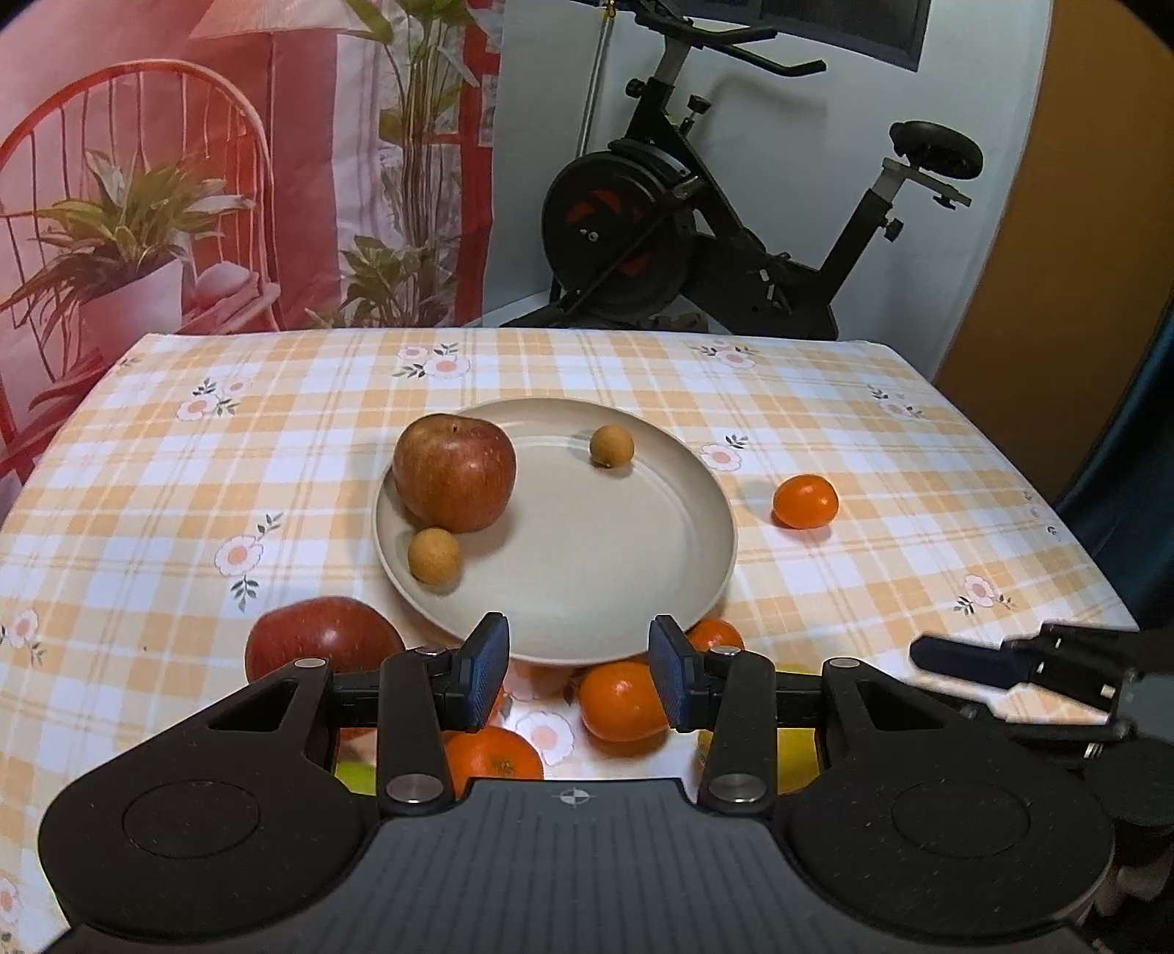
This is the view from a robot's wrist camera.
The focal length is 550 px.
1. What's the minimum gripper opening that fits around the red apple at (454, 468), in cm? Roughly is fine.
About 6cm
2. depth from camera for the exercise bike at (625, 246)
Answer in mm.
About 1297mm
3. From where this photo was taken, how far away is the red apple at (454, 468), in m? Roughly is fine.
About 0.26m
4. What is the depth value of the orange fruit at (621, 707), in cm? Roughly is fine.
About 21cm
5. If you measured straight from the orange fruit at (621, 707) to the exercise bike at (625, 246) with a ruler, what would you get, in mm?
About 1310mm
